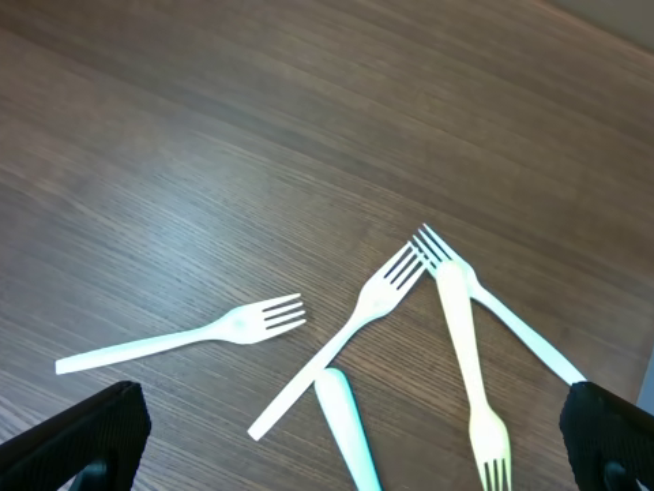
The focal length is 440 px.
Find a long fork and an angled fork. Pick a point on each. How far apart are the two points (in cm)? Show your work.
Long fork: pixel (393, 280), depth: about 32.8 cm
Angled fork: pixel (251, 325), depth: about 30.8 cm
Gap across the image: about 10.5 cm
Depth gap = 32.8 - 30.8 = 2.0 cm
Straight-line distance = sqrt(gap across the image^2 + depth gap^2) = sqrt(10.5^2 + 2.0^2) = 10.7 cm
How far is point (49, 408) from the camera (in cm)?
28.5
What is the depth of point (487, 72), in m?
0.393
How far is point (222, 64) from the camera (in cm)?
37.0
